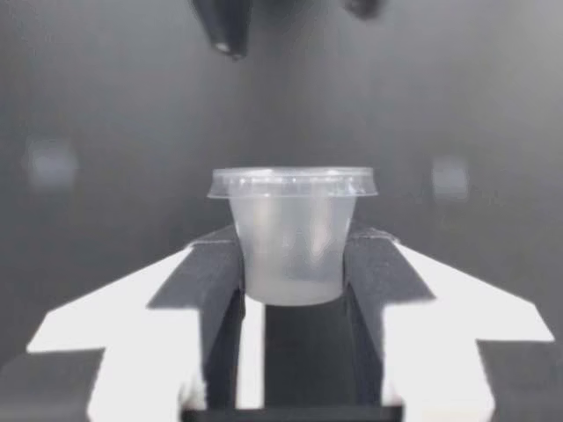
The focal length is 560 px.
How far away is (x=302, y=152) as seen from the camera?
0.308 meters

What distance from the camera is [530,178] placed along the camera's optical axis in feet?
0.999

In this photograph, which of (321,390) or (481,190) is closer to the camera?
(321,390)

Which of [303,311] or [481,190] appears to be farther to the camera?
[481,190]

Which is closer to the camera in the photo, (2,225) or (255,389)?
(255,389)

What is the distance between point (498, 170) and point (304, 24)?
155mm

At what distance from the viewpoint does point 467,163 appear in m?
0.309

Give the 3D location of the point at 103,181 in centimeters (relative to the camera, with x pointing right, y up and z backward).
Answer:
(-10.2, 1.4, -29.2)

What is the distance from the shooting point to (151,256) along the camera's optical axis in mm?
271

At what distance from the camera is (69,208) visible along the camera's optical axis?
28.3cm

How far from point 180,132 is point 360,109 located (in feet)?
0.339

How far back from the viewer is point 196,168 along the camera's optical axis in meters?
0.299

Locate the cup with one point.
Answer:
(294, 232)

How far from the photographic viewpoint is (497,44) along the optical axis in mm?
362

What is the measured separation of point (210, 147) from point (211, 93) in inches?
1.56

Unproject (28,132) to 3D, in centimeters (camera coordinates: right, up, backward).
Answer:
(-14.8, 4.2, -30.7)

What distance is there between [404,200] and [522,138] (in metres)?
0.085

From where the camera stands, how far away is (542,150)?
0.315m
